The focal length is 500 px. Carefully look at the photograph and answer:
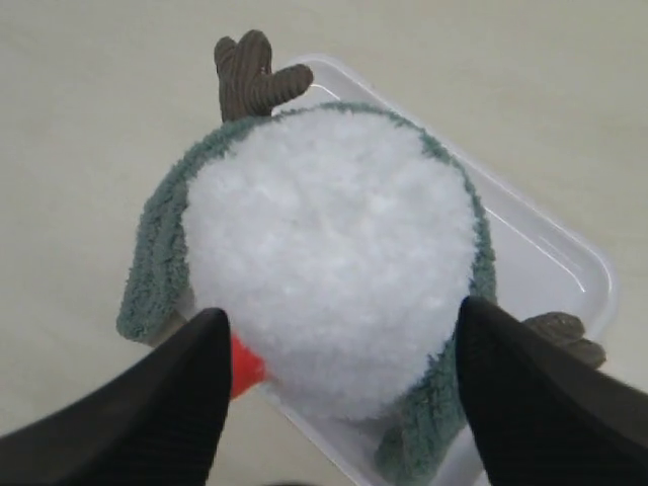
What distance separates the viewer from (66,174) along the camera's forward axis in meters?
0.364

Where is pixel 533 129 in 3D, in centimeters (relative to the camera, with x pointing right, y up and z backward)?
(13.8, 6.2, -33.2)

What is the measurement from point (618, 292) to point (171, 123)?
315mm

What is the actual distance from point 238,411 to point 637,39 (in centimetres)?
35.8

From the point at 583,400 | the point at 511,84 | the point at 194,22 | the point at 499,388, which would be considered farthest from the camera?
the point at 194,22

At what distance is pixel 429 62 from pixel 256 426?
26.8cm

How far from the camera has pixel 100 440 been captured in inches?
2.48

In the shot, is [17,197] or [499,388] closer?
[499,388]

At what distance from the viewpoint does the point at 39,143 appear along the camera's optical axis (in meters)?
0.372

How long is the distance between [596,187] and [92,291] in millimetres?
337

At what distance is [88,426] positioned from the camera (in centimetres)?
6.8

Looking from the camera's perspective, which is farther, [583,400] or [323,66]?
[323,66]

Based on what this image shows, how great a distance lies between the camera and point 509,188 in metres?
0.323

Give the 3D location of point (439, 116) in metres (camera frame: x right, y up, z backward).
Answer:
(0.079, 0.072, -0.341)

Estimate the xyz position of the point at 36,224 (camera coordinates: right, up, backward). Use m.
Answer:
(-0.203, -0.001, -0.357)

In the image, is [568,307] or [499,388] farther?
[568,307]

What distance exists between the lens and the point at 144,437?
0.071m

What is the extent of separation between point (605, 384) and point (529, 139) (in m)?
0.281

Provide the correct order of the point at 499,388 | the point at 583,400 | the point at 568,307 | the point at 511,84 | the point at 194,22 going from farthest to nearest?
the point at 194,22 > the point at 511,84 > the point at 568,307 > the point at 499,388 > the point at 583,400

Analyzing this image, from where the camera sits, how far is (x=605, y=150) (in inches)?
12.74

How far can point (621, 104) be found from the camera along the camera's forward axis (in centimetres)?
33.0

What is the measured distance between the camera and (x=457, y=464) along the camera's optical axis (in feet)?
0.951

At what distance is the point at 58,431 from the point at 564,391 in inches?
2.80
